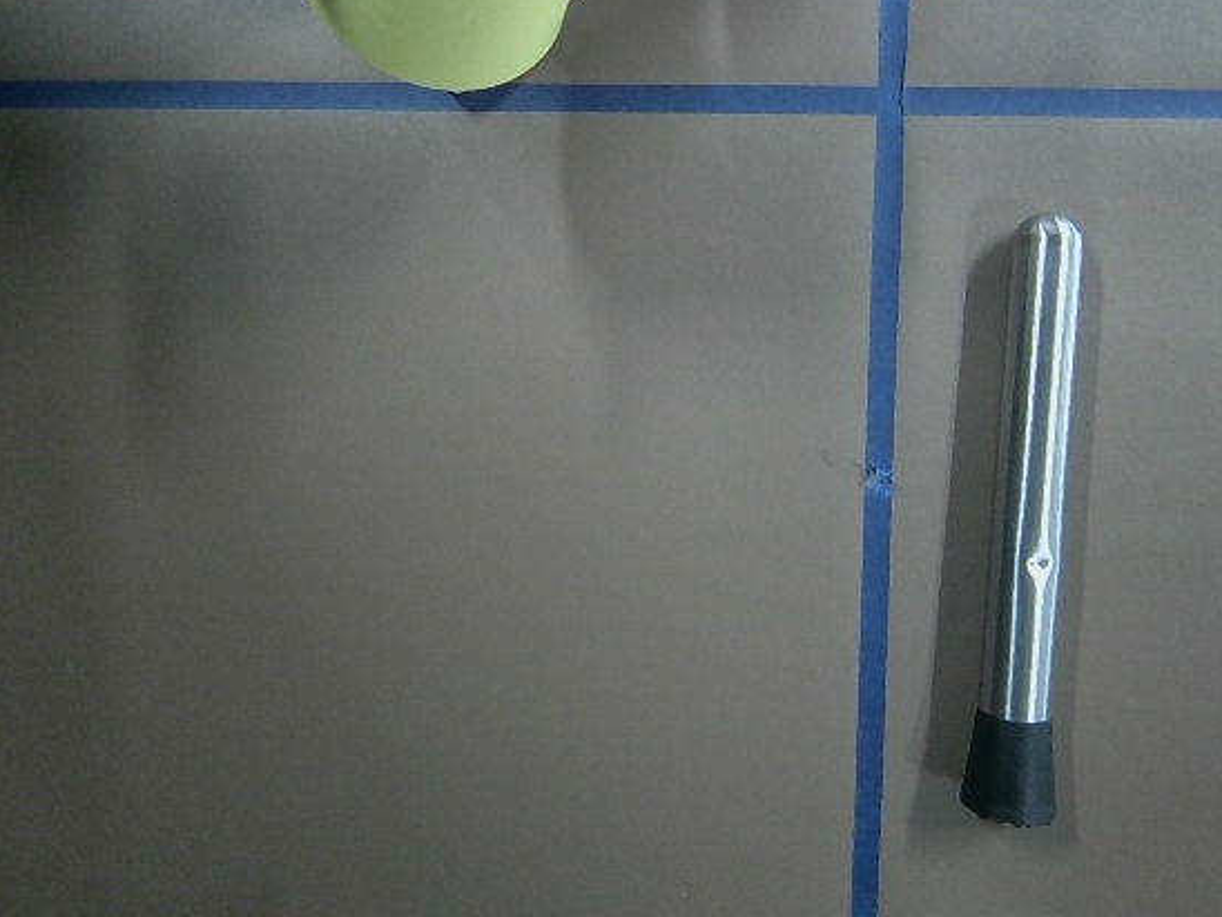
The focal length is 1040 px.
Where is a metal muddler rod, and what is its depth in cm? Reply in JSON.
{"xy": [1006, 784], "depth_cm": 35.5}
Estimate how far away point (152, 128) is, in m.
0.375
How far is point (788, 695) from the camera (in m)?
0.379
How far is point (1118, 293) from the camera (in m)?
0.365
